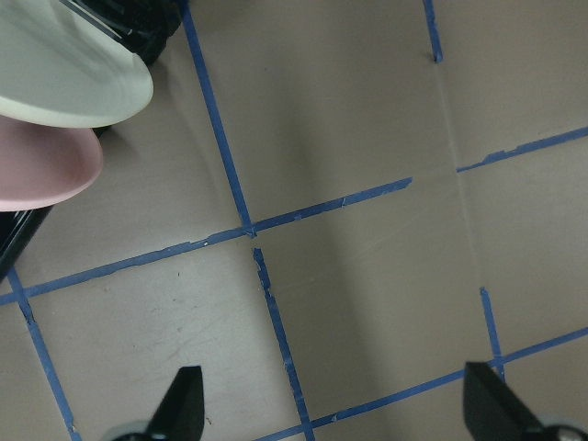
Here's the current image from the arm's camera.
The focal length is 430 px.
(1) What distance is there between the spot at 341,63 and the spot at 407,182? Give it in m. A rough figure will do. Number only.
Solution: 0.14
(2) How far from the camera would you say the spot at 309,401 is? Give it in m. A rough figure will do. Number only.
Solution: 0.50
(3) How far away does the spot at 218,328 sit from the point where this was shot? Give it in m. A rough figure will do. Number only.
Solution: 0.47
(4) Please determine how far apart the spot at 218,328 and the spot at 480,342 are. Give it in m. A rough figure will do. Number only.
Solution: 0.31
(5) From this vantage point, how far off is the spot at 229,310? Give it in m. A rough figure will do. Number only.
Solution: 0.47
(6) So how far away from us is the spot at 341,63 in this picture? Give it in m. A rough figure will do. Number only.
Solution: 0.44
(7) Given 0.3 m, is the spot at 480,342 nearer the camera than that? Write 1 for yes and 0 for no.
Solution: 0
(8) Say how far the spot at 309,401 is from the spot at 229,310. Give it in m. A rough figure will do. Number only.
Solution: 0.14
